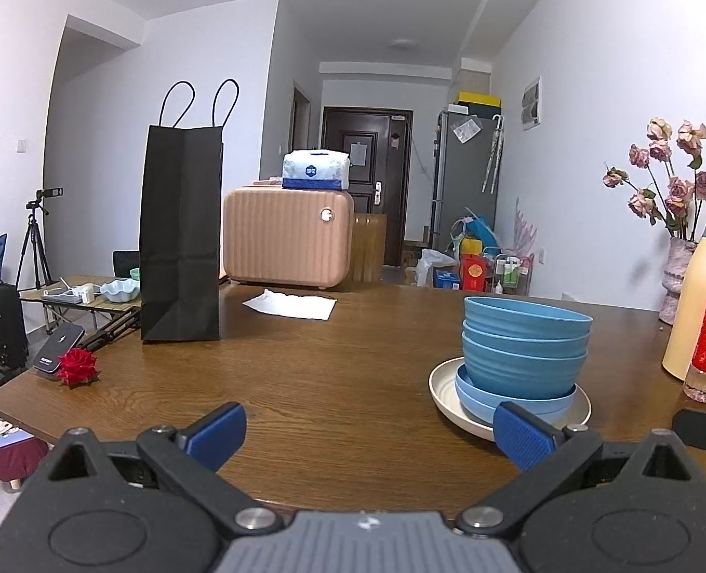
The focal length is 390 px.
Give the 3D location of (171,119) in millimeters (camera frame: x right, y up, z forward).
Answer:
(-1578, 1461, 2881)

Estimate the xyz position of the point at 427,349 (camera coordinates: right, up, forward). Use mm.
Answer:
(118, -100, 601)

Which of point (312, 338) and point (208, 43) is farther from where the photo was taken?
point (208, 43)

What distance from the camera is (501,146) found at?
10.149ft

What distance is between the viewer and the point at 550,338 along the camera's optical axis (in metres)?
0.344

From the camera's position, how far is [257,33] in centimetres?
266.2

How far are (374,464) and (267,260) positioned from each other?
0.660 m

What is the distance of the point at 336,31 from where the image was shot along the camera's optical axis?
345.7 cm

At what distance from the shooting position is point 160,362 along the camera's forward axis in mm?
489

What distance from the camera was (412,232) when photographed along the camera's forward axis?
5.100 metres

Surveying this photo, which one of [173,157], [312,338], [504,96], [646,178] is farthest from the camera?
[504,96]

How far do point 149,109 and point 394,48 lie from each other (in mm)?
2705

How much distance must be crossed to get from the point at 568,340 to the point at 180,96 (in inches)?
136.83

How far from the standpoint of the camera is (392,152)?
489.5cm

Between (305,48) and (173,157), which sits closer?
(173,157)

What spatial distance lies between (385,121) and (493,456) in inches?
199.34

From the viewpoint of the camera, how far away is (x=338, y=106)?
477.4 centimetres

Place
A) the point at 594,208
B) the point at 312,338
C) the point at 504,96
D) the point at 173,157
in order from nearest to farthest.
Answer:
the point at 173,157 < the point at 312,338 < the point at 594,208 < the point at 504,96

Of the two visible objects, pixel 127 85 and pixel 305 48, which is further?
pixel 305 48

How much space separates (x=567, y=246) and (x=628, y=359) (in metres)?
1.383

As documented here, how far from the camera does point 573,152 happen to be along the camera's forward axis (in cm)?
169.9

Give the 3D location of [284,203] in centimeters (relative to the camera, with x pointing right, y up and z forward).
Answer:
(-15.8, 19.1, 86.9)

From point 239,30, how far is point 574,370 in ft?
11.331
